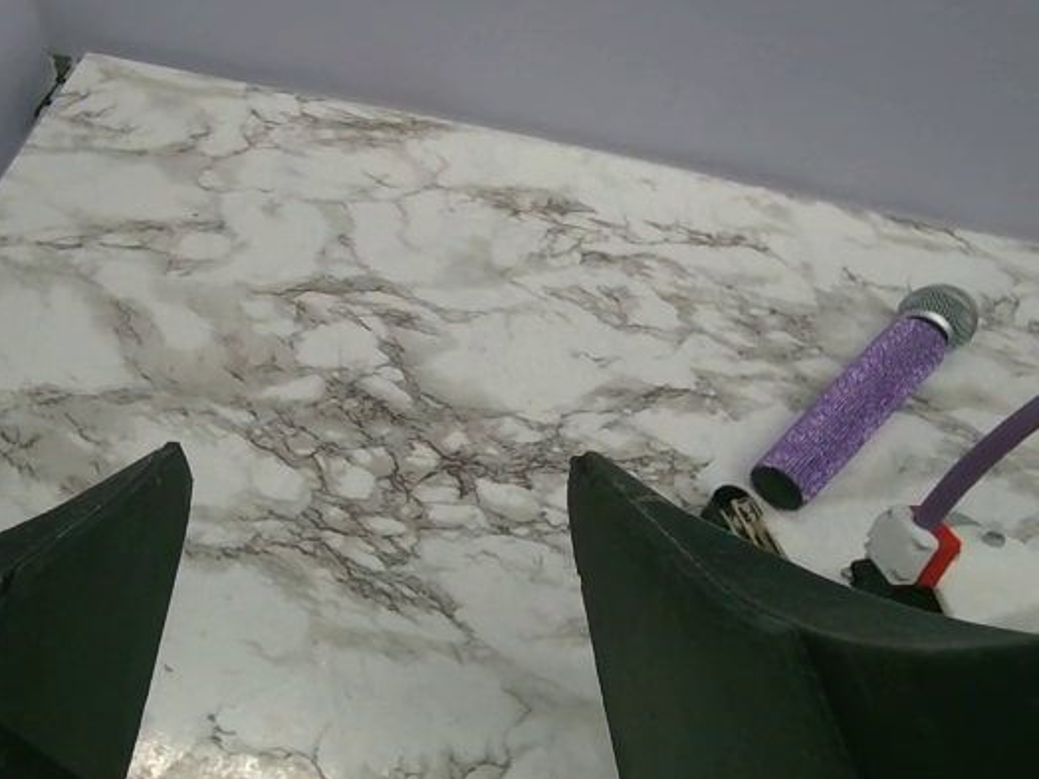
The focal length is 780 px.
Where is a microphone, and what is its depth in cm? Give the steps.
Pixel: (934, 324)
Endpoints: (843, 374), (886, 417)
Span in pixels = √((886 - 843)² + (417 - 374)²) = 61 px
Physical span ≈ 3.8 cm
Distance = focal length × physical span / span in pixels = 780 × 3.8 / 61 = 48.6 cm
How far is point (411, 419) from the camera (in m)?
0.484
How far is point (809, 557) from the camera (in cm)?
46.4
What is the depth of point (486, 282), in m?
0.557
